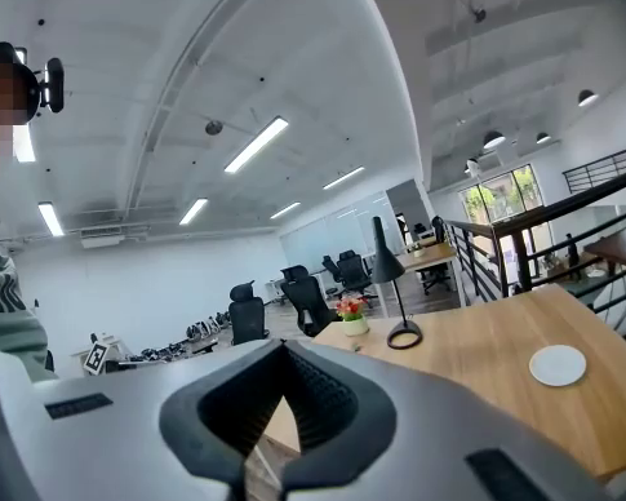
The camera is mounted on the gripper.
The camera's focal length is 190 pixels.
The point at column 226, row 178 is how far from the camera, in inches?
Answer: Looks like 167.6 in.
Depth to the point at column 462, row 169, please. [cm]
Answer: 575.9 cm from the camera.
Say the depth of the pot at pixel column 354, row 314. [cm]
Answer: Roughly 94.8 cm from the viewpoint.
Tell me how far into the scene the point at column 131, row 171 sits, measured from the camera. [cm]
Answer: Roughly 218.7 cm from the viewpoint.
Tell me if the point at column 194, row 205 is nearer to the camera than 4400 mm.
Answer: yes
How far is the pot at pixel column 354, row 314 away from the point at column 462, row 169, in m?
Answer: Straight line: 7.623 m.
